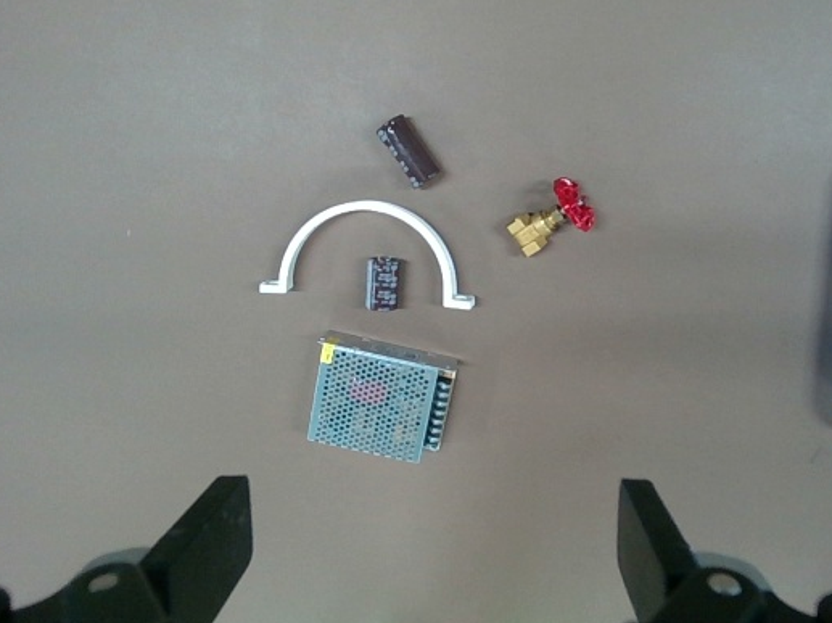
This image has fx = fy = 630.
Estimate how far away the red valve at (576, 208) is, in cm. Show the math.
Real span ~ 5.1 cm
Edges: (557, 179), (589, 229)
Span in pixels = sqrt((589 - 557)**2 + (229 - 179)**2) = 59 px
Distance from the camera = focal length * real span / span in pixels = 630 * 5.1 / 59 = 54.5 cm
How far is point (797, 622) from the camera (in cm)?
10.2
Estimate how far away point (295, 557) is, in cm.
65.4
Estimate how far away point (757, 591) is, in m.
0.102
